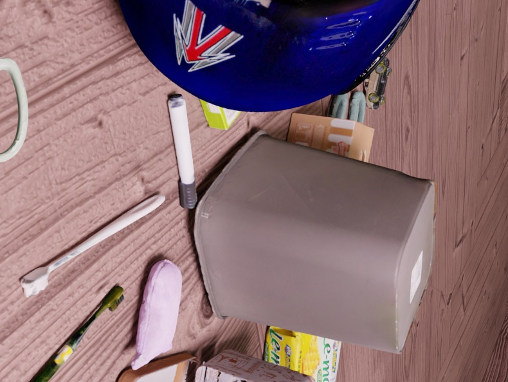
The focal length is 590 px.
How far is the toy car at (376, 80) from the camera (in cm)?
100.5
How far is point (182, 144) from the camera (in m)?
0.615
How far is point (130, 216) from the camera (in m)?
0.541
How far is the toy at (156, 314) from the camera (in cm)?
62.2
